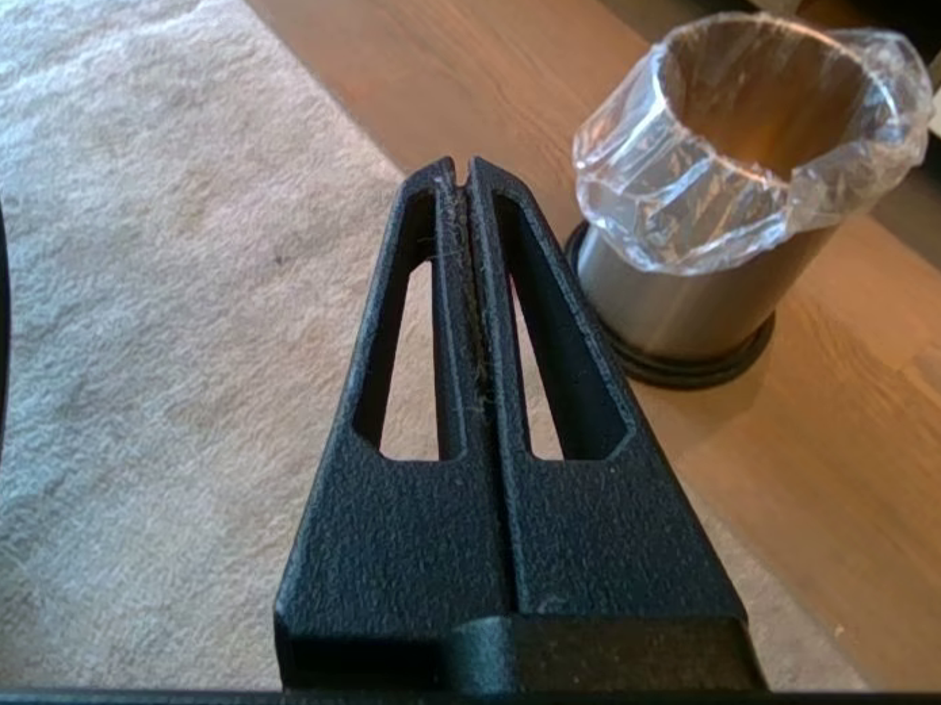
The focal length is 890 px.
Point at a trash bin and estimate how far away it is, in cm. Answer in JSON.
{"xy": [754, 133], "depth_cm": 83.4}
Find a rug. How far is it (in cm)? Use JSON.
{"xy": [195, 180], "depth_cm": 102.0}
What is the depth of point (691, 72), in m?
0.773
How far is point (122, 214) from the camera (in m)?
0.988
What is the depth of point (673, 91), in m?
0.761
